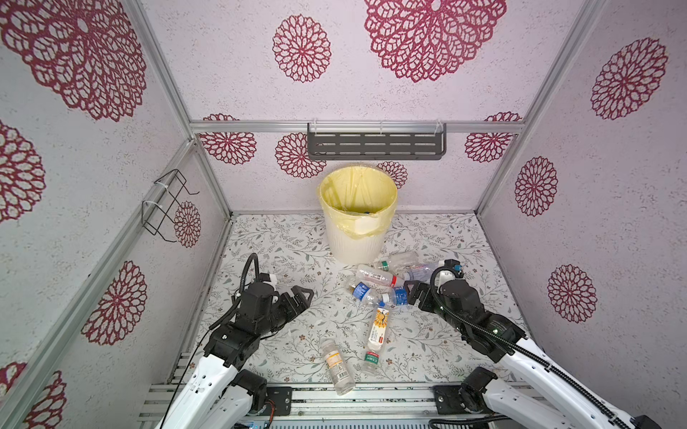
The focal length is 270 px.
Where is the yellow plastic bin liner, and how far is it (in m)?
(359, 201), 1.079 m
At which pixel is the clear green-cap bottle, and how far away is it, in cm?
(406, 258), 107.5 cm
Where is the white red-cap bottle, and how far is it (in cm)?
(378, 274), 96.0 cm
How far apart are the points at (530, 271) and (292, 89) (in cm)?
104.5
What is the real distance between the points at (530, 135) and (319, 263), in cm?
90.0
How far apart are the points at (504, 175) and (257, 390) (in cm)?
116.6
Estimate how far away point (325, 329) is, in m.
0.896
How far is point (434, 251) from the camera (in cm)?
109.8
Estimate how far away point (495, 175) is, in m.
1.115
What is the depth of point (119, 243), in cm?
64.7
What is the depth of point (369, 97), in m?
0.885
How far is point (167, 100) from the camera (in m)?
0.853
